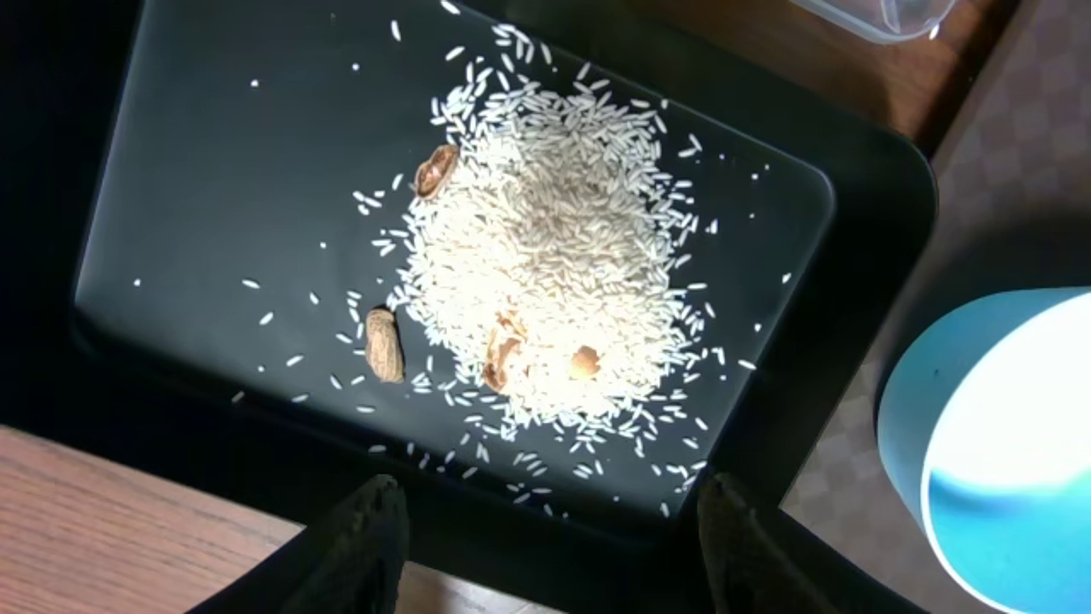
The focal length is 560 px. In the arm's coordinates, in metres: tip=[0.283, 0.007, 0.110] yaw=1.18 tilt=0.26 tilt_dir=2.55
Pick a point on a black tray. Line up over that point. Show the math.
Black tray: pixel (282, 463)
Going straight down, the gripper lands at: (531, 339)
Gap right in the image ≈ -0.090 m
Gap up in the image ≈ -0.044 m
Image right, in the arm's axes = (cos(yaw), sin(yaw)) = (cos(1.18), sin(1.18)) = (0.381, 0.925)
Image up, in the arm's axes = (-sin(yaw), cos(yaw)) = (-0.925, 0.381)
Move = gap right × image right + gap up × image up = -0.090 × (0.381, 0.925) + (-0.044) × (-0.925, 0.381) = (0.006, -0.100) m
Goal = tip + move = (0.283, 0.007) + (0.006, -0.100) = (0.289, -0.093) m
Distance to move = √(0.006² + (-0.100)²) = 0.100 m
Lined up before moving (within 0.02 m)? 0.100 ≥ 0.02, so no
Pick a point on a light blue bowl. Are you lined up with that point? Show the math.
Light blue bowl: pixel (986, 394)
Going straight down, the gripper lands at: (531, 339)
Gap right in the image ≈ 0.181 m
Gap up in the image ≈ -0.023 m
Image right, in the arm's axes = (cos(yaw), sin(yaw)) = (cos(1.18), sin(1.18)) = (0.381, 0.925)
Image up, in the arm's axes = (-sin(yaw), cos(yaw)) = (-0.925, 0.381)
Move = gap right × image right + gap up × image up = 0.181 × (0.381, 0.925) + (-0.023) × (-0.925, 0.381) = (0.090, 0.159) m
Goal = tip + move = (0.283, 0.007) + (0.090, 0.159) = (0.373, 0.166) m
Distance to move = √(0.090² + 0.159²) = 0.183 m
Lined up (within 0.02 m)? 0.183 ≥ 0.02, so no
